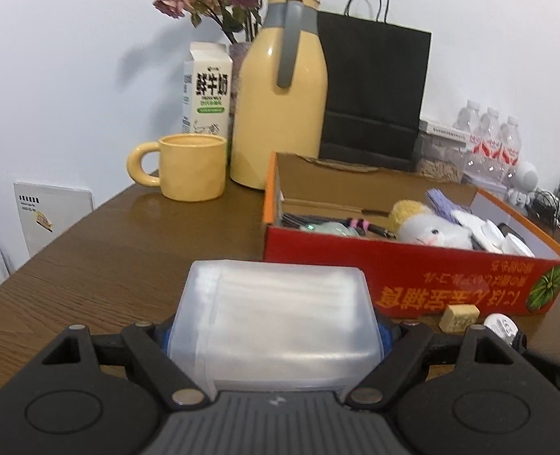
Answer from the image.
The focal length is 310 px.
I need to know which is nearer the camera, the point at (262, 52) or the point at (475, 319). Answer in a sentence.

For the point at (262, 52) versus the point at (475, 319), closer to the camera is the point at (475, 319).

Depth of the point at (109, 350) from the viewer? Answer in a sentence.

The z-distance from the camera to the point at (109, 350) is 8.3 cm.

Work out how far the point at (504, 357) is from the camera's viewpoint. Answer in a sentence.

Seen from the camera, the point at (504, 357) lies at a depth of 6.8 cm.

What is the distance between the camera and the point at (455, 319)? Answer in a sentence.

The point at (455, 319) sits 20.5 cm from the camera.

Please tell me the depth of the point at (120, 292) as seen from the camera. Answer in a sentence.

The camera sees the point at (120, 292) at a depth of 21.6 cm.

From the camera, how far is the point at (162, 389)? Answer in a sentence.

The camera sees the point at (162, 389) at a depth of 5.9 cm.

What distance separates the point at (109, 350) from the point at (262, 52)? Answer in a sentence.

distance from the point at (109, 350) to the point at (262, 52) is roughly 41.6 cm

